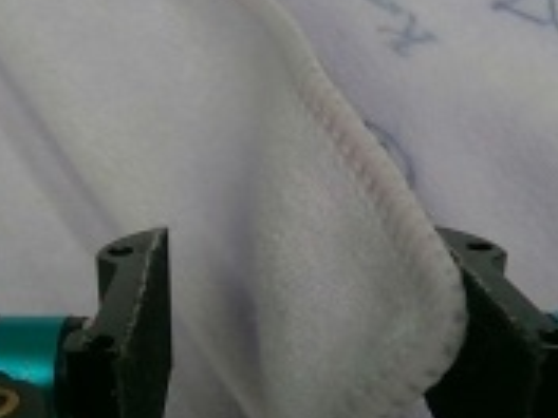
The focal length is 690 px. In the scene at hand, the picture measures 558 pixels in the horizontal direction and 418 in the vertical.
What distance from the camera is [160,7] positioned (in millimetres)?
181

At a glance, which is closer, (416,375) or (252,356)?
(416,375)

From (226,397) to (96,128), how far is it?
0.075 m

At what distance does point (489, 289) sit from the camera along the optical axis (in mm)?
85

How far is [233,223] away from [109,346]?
7.6 centimetres

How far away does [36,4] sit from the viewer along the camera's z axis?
18.2 centimetres

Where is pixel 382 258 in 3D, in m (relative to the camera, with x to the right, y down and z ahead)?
(0.015, 0.007, 0.104)

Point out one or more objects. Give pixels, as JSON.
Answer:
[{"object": "raised hem", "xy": [375, 356]}]

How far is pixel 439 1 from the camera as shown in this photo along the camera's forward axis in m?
0.180

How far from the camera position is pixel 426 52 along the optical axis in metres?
0.172

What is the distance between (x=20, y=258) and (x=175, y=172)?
41mm

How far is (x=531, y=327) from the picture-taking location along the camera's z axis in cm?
7.6

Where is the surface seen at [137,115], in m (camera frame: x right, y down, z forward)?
(-0.035, -0.023, 0.167)

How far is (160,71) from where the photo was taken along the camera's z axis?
17.3 cm

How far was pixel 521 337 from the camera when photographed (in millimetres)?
75

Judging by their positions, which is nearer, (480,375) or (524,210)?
(480,375)

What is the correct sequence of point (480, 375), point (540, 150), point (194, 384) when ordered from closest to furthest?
point (480, 375)
point (194, 384)
point (540, 150)
